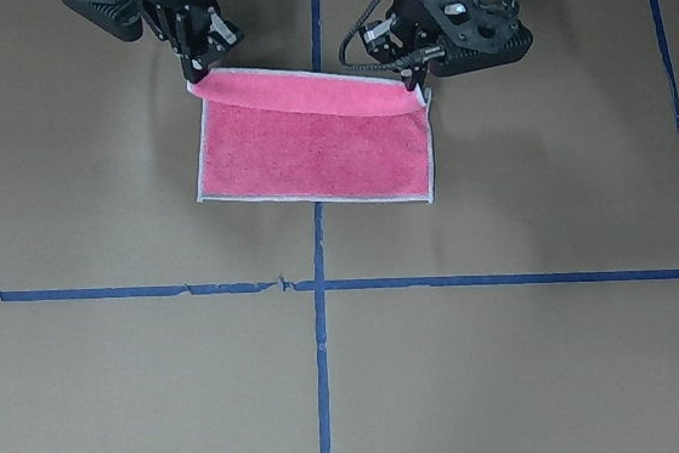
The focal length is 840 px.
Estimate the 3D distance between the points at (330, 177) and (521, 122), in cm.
21.9
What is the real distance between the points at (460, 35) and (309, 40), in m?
0.325
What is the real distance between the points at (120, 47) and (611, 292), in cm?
59.0
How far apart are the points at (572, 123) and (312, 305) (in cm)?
34.9
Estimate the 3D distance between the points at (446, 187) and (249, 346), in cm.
25.9
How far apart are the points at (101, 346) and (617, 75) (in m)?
0.625
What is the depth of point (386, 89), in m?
0.856
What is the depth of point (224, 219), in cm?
85.4
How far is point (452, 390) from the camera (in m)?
0.793
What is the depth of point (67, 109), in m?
0.898
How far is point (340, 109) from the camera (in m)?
0.871
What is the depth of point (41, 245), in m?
0.839
